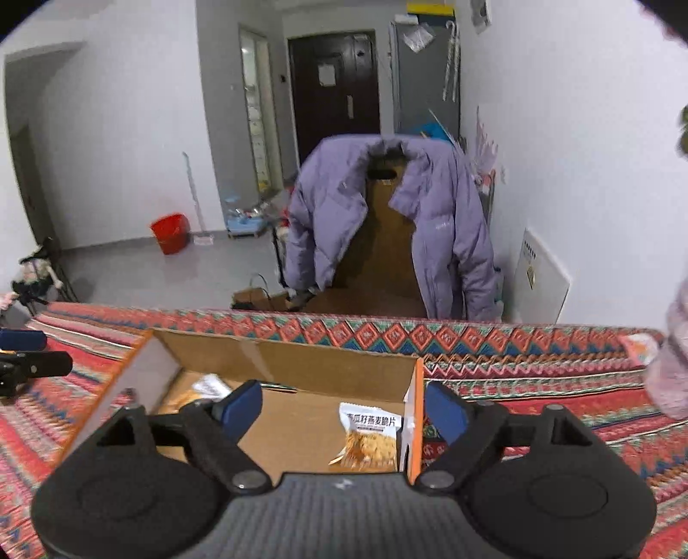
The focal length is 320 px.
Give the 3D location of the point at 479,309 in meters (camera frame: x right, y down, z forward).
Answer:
(0.468, -0.004, 1.058)

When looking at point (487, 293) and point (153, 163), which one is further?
point (153, 163)

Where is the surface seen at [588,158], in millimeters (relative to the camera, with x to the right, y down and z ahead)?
(667, -418, 613)

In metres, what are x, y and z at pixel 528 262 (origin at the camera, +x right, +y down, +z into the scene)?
(0.702, -0.183, 1.082)

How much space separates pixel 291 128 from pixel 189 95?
2.280 meters

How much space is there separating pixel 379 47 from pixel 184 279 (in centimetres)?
370.5

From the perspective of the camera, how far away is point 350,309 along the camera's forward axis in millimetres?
1061

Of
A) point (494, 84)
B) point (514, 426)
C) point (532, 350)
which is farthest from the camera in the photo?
point (494, 84)

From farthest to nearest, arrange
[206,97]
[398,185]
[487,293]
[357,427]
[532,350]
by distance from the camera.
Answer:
[206,97] → [487,293] → [398,185] → [532,350] → [357,427]

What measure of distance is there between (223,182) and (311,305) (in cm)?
200.4

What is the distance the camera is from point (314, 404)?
0.337 metres

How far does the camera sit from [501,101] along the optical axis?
1.212 meters

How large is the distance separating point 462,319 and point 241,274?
62.02 inches

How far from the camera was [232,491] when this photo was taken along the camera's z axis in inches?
2.07

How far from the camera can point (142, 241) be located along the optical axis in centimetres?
277.8

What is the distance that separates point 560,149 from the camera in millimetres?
767

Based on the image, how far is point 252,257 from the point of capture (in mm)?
2333

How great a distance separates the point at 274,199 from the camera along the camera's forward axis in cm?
347.1

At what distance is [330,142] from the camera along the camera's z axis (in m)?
0.933

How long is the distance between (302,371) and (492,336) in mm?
258

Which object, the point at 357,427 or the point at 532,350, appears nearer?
the point at 357,427

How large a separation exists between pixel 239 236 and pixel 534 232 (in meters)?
2.350
